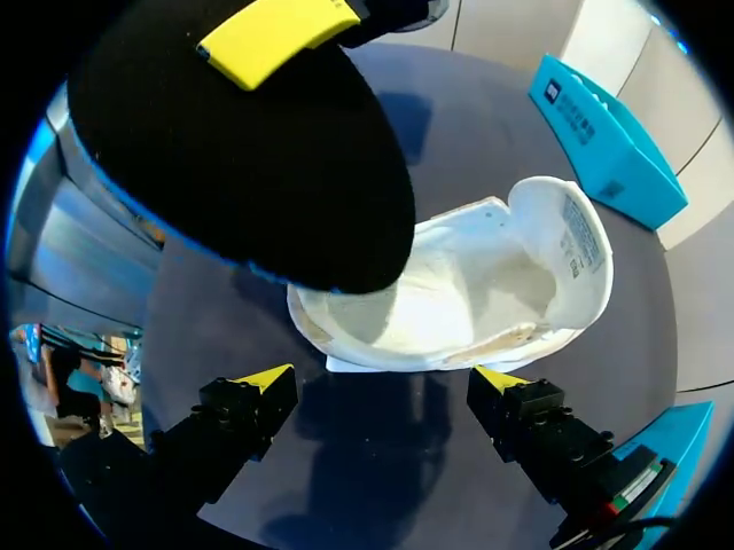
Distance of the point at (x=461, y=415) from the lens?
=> 189 millimetres
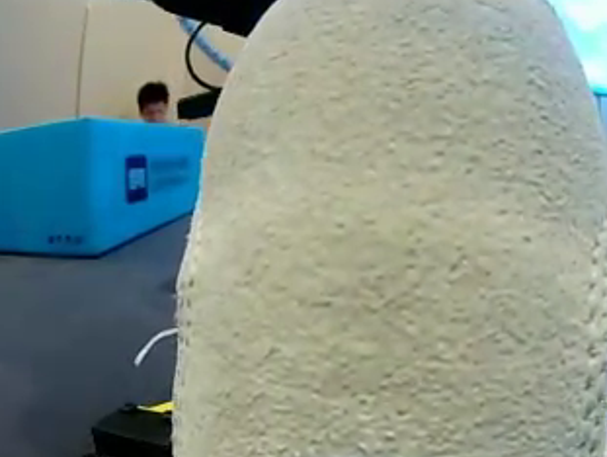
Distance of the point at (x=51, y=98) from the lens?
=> 1963 millimetres
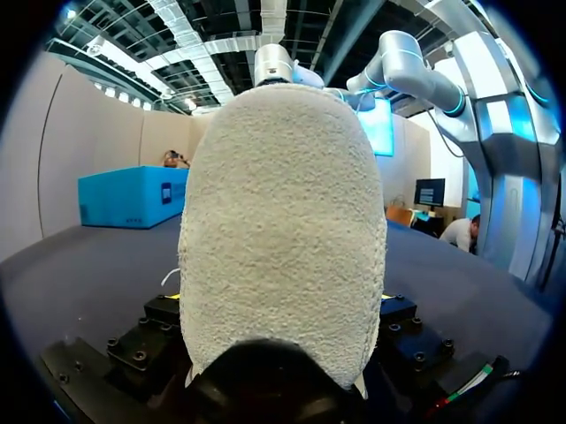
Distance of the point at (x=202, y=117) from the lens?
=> 2298 millimetres
